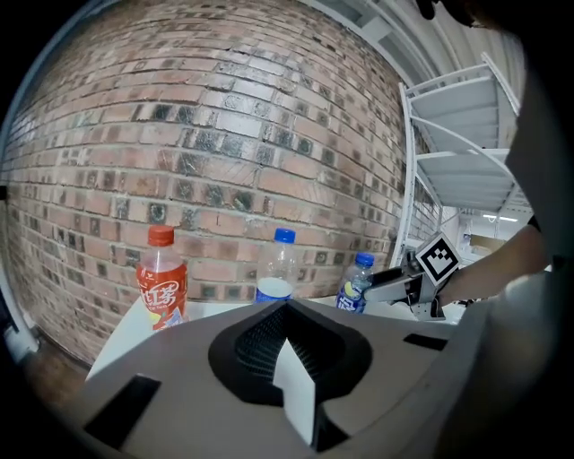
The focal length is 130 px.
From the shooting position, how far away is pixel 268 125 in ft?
0.980

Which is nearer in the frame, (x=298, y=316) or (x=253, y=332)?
(x=253, y=332)

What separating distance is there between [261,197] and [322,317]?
0.960 feet

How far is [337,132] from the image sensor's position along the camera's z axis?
1.231 feet

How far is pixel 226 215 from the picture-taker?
0.299 metres

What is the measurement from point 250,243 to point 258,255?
0.040 meters

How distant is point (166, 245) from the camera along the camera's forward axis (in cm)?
12.2

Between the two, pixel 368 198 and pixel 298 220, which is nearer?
pixel 298 220

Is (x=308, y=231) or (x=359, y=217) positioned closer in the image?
(x=308, y=231)

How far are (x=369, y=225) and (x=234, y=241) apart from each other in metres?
0.489

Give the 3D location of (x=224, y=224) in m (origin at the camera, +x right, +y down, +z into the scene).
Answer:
(-0.145, -0.007, 0.300)

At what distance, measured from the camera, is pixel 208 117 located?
0.244 metres

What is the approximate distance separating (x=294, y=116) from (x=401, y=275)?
1.533 ft

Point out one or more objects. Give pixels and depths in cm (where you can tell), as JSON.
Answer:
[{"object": "red-capped orange drink bottle", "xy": [161, 281]}, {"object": "blue cap", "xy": [284, 236], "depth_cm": 19.2}]

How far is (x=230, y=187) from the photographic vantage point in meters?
0.293

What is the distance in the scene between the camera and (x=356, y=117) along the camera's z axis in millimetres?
397

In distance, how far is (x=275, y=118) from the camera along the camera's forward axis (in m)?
0.302

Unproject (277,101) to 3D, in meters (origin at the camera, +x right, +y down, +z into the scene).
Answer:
(-0.025, -0.347, 0.294)
